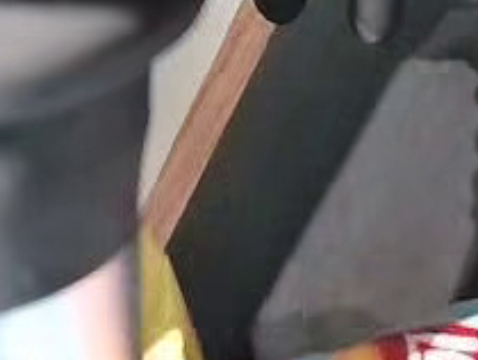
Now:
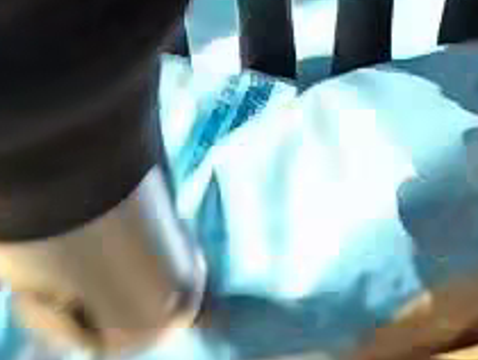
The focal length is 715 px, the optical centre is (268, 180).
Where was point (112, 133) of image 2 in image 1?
on the gripper
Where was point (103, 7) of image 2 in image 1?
on the gripper
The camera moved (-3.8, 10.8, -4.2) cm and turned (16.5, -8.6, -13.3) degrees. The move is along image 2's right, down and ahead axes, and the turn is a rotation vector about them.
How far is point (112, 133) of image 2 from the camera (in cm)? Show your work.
Match in image 1: it moves with the camera, so can't triangulate
Depth ≈ 7.2 cm
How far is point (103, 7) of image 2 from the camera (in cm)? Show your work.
Match in image 1: it moves with the camera, so can't triangulate
Depth ≈ 6.0 cm
